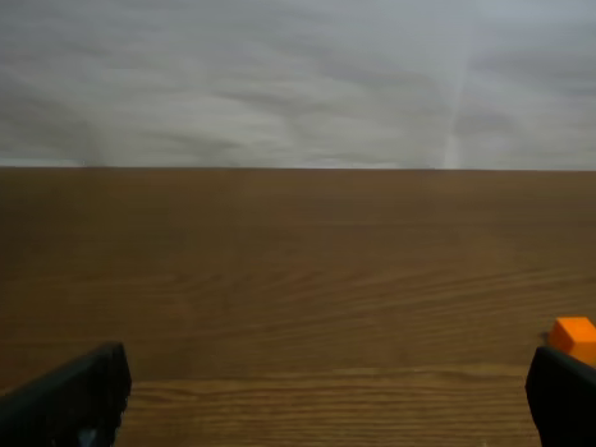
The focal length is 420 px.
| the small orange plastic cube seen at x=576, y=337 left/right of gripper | right |
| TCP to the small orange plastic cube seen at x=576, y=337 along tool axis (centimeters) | 18.3 |
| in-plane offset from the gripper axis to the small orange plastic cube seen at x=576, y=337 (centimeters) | right: 18.2, then down: 14.9 |
